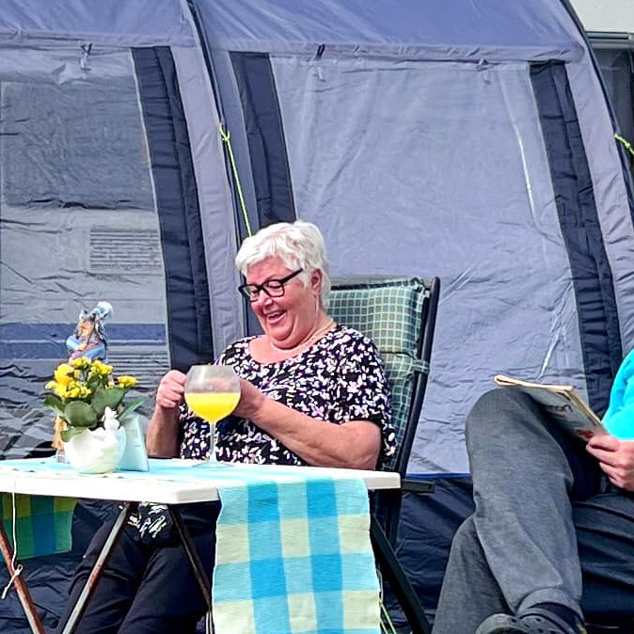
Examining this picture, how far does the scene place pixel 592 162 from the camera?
5997 mm

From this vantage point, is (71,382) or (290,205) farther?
(290,205)

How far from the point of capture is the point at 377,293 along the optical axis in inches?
190

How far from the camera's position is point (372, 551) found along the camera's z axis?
152 inches

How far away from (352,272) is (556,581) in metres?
2.38

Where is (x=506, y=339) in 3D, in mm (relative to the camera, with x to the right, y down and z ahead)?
(512, 60, 5878)

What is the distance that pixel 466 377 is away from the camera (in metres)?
5.83

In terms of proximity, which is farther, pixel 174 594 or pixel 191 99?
pixel 191 99

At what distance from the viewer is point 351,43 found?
5893 mm

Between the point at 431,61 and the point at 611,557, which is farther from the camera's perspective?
the point at 431,61

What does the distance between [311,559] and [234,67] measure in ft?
7.80

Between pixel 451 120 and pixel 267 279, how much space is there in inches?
66.6

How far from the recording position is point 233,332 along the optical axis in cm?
559

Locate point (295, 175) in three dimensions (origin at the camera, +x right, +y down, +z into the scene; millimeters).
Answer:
(-56, -377, 5775)

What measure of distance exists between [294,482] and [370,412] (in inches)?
25.5

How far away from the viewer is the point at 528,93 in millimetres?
6016

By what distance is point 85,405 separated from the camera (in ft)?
12.5

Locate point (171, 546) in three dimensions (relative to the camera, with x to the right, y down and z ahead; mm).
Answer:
(-274, 432, 4100)

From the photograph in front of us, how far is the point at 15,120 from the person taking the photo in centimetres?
559

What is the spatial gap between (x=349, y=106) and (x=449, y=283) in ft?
1.80

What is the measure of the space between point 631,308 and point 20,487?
268 centimetres
